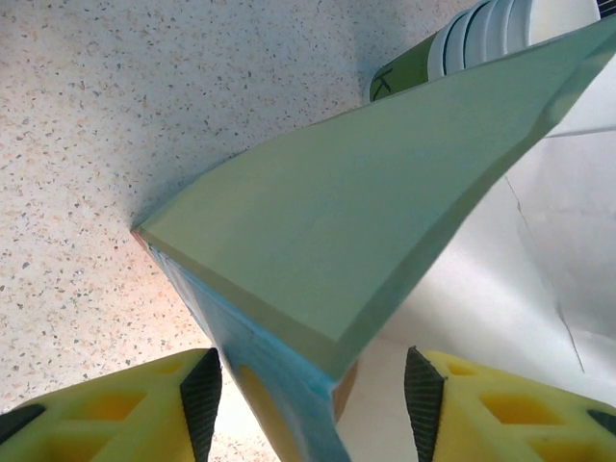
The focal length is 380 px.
the green-and-white cup located at [471, 43] z distance from camera: 9.9 inches.
camera depth of pixel [337, 110]: 14.1 inches.
pixel [105, 181] camera distance: 10.4 inches.
depth to pixel [48, 58]: 9.6 inches.
range to pixel [164, 153]: 11.1 inches.
pixel [538, 34] depth from viewpoint: 9.0 inches.
pixel [328, 412] range from camera: 1.9 inches.
